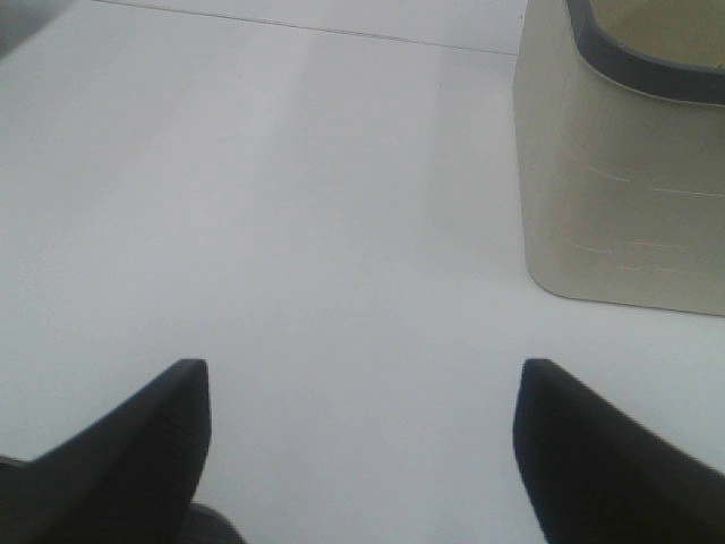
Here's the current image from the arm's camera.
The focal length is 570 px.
Q1. From the spot at 707,478, how far is the spot at 443,186? Give it in millimeters. No need to be exact.
A1. 448 mm.

Q2. Estimate the distance between the camera and the white table at 282,205. Give it in millimeters. No need to be exact.
A2. 492 mm.

Q3. Tell me how far into the scene the beige bin sits, measured from the camera. Give it in millimeters. No need to be exact.
A3. 351 mm.

